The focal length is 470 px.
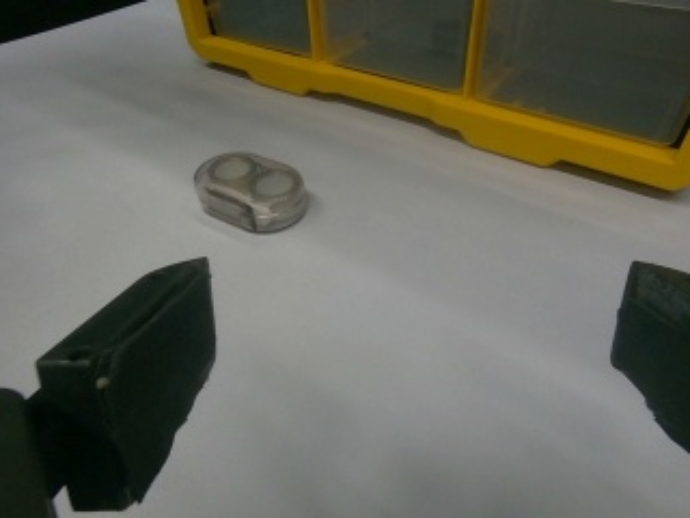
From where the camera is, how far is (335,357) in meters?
0.19

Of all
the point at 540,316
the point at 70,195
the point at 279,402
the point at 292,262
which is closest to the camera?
the point at 279,402

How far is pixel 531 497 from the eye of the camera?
144mm

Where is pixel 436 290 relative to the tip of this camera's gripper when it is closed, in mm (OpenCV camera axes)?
(28, 8, 98)

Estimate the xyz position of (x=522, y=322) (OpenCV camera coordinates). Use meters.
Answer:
(0.075, 0.027, 0.193)

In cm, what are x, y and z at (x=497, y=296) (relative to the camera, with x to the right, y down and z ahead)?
(6.7, 1.7, 20.5)

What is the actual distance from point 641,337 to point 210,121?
0.32 metres

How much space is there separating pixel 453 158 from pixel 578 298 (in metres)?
0.12

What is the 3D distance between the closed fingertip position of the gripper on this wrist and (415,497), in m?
0.08

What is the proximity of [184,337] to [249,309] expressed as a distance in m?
0.13

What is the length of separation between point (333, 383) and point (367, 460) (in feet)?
0.11

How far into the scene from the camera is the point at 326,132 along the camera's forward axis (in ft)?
1.05

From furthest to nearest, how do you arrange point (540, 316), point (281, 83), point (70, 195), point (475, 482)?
point (281, 83)
point (70, 195)
point (540, 316)
point (475, 482)

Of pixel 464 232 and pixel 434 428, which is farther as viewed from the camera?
pixel 464 232

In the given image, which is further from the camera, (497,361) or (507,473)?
(497,361)

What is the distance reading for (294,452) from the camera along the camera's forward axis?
0.527ft

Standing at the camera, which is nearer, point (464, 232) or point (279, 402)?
point (279, 402)

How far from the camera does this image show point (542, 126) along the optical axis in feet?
0.86

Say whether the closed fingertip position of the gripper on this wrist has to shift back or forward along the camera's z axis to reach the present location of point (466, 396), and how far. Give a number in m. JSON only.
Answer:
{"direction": "forward", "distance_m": 0.059}

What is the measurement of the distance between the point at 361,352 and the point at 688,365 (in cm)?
12.9

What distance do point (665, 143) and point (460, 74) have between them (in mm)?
120

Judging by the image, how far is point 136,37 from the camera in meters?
0.49

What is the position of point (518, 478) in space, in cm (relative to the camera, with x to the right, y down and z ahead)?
(5.6, 7.1, 14.9)

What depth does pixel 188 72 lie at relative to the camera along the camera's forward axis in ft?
1.35

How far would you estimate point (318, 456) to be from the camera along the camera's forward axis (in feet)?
0.52

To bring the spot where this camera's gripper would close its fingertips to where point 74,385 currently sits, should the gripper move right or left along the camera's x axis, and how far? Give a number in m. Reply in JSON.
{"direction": "left", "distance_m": 0.048}

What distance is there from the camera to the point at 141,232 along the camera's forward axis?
0.25 metres
